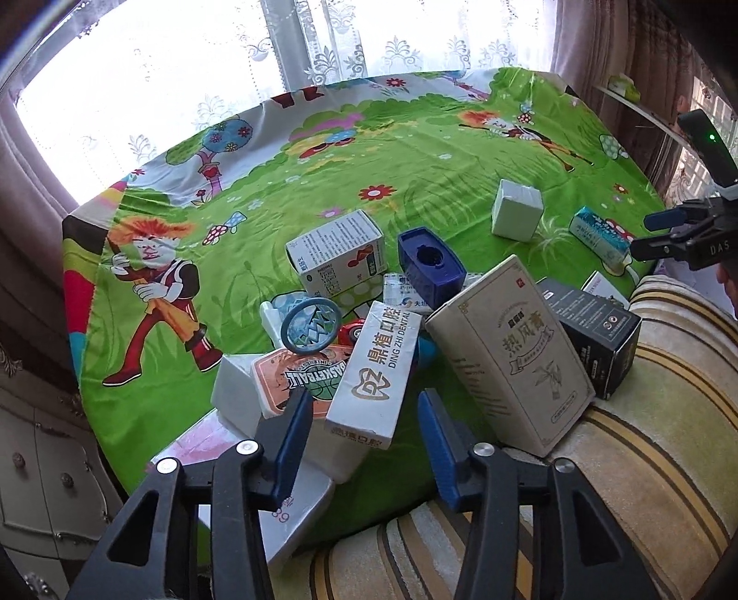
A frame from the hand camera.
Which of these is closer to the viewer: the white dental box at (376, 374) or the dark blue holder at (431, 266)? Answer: The white dental box
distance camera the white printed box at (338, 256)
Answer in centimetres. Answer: About 19.5 centimetres
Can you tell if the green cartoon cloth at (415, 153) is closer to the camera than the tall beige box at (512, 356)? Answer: No
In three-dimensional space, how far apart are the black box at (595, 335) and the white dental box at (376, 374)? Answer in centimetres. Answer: About 12.0 centimetres
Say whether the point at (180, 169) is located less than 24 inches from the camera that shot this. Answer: Yes
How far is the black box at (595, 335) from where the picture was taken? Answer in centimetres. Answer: About 11.4 centimetres
